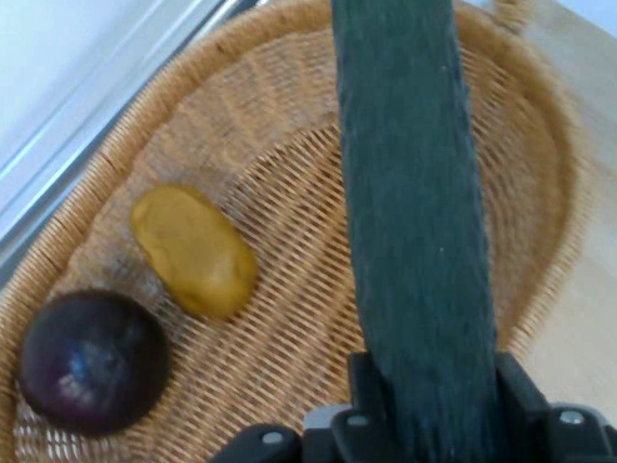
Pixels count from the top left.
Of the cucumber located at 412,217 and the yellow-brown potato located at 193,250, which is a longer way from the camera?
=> The yellow-brown potato.
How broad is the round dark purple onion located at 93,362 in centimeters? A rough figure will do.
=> Roughly 8cm.
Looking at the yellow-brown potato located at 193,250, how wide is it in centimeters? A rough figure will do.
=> Roughly 5cm.
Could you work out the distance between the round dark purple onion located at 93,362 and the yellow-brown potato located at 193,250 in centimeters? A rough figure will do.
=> Roughly 8cm.
